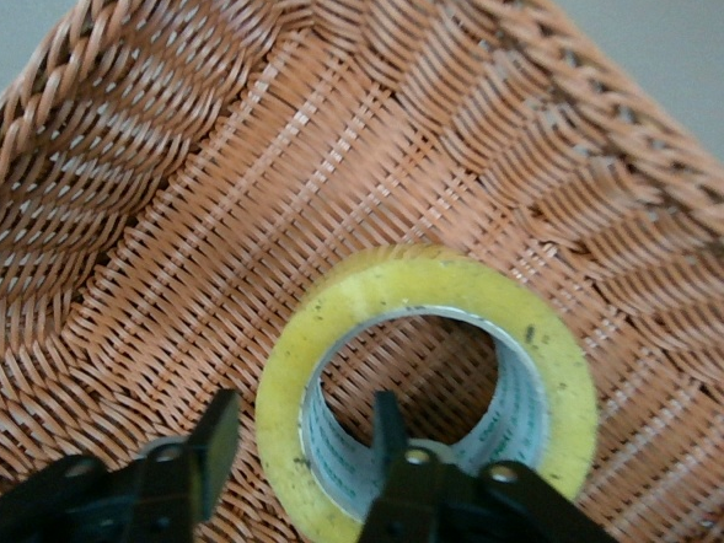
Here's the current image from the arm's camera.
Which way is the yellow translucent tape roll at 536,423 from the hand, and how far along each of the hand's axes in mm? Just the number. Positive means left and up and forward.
-79, 5, -2
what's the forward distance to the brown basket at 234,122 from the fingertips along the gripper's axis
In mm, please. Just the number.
43
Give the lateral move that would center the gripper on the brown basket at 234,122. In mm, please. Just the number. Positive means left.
31
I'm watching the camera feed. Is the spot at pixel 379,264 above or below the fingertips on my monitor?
above
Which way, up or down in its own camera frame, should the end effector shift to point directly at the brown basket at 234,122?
up
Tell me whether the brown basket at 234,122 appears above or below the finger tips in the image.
above
